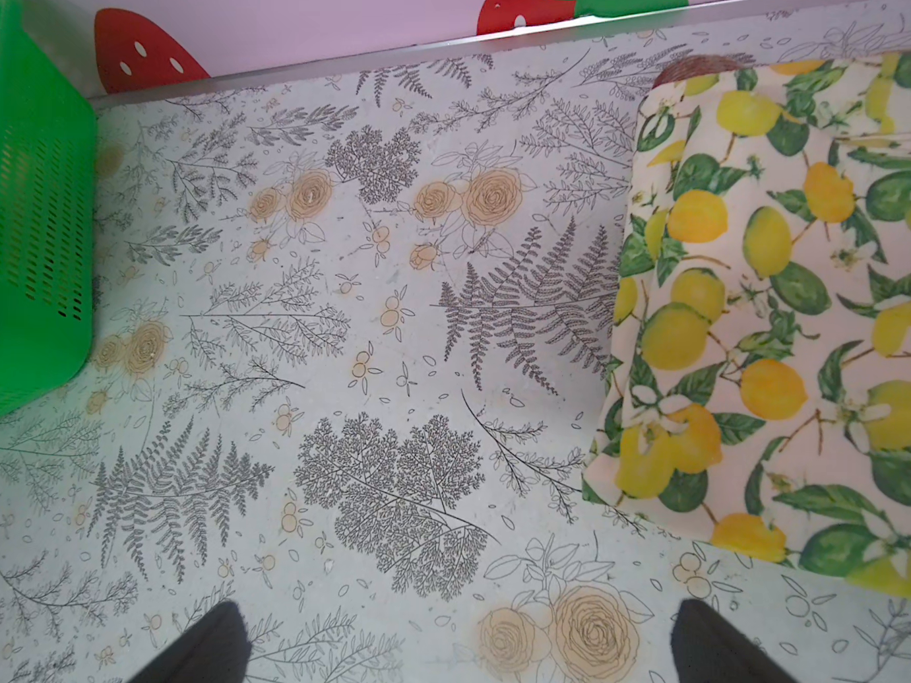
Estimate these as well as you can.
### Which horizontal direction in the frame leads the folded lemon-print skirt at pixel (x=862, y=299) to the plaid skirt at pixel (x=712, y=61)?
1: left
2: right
1

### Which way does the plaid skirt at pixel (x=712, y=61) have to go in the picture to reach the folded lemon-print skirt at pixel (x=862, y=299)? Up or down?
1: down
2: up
1

